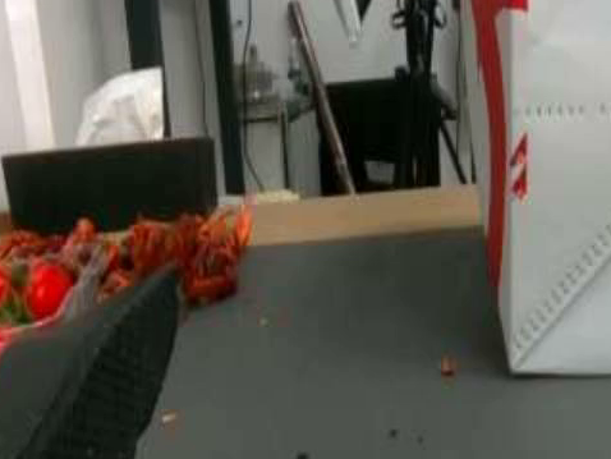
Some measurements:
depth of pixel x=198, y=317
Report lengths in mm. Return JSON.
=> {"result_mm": 440}
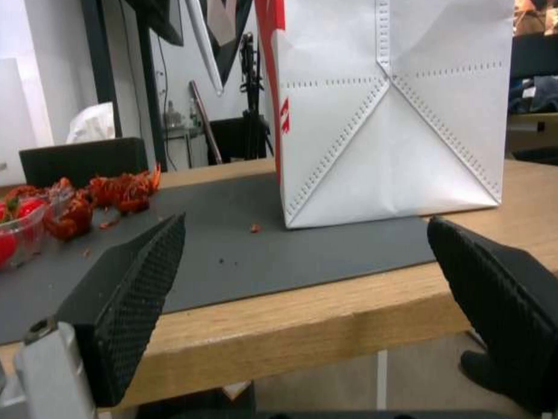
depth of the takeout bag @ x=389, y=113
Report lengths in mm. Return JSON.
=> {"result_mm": 258}
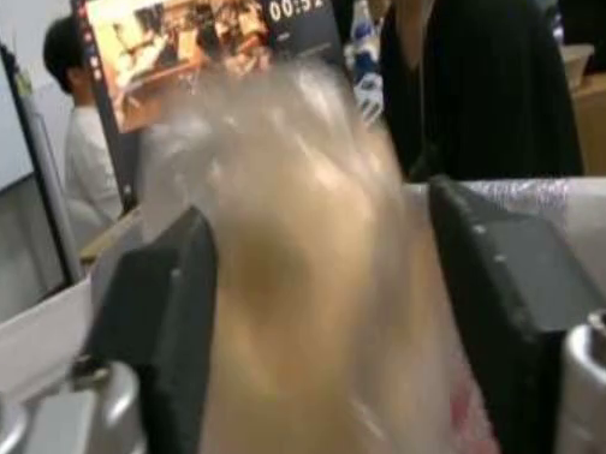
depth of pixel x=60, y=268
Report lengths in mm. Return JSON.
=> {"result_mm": 3006}
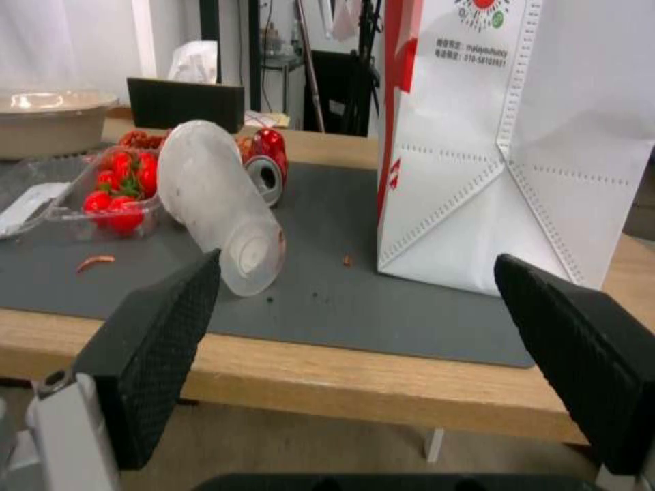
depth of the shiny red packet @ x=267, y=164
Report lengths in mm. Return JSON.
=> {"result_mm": 420}
